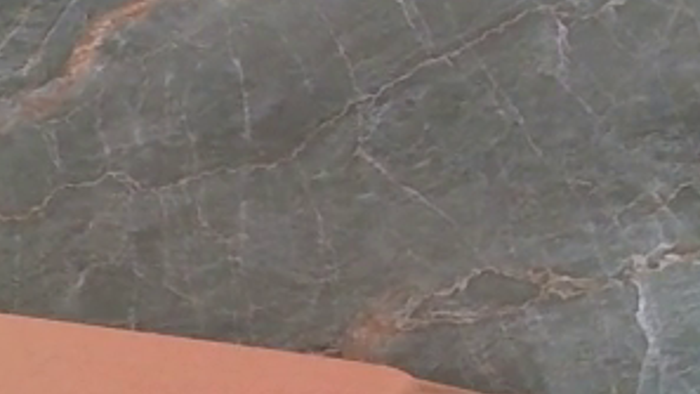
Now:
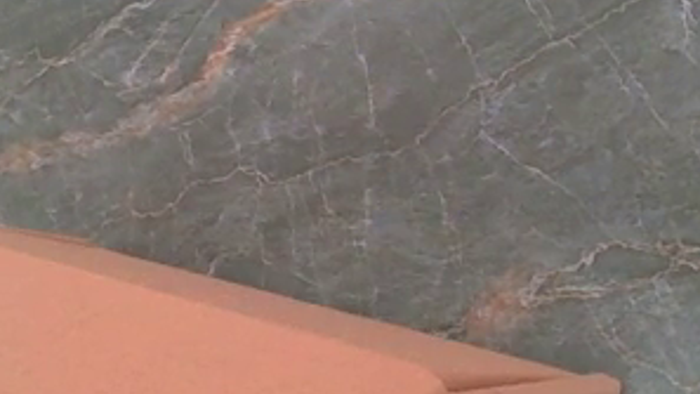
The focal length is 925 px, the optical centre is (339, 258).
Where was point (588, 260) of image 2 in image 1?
[461, 285]
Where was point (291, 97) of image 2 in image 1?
[163, 100]
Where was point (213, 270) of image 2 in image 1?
[83, 280]
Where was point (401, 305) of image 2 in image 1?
[278, 323]
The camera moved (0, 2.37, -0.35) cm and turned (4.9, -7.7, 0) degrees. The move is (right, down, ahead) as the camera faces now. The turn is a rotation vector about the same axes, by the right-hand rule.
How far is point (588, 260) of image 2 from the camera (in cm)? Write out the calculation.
Match in image 1: (461, 285)
Lens distortion: small
Corrected for the turn = (461, 285) rotated by (-4.9, 7.7, 0) degrees = (592, 367)
Disparity in y = 367 - 260 = 107 px
Pixels from centre = 367 - 258 = 109 px
Depth = (focal length · move down - pixels from centre · move ahead) / disparity = (925 · 2.37 - 109 · (-0.35)) / 107 = (2192.25 - (-38.15)) / 107 = 2230.4 / 107 = 20.8 cm
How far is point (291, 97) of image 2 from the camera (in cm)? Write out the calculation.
Match in image 1: (163, 100)
Lens distortion: small
Corrected for the turn = (163, 100) rotated by (-4.9, 7.7, 0) degrees = (291, 182)
Disparity in y = 182 - 97 = 85 px
Pixels from centre = 182 - 258 = -76 px
Depth = (focal length · move down - pixels from centre · move ahead) / disparity = (925 · 2.37 - (-76) · (-0.35)) / 85 = (2192.25 - 26.6) / 85 = 2165.65 / 85 = 25.5 cm
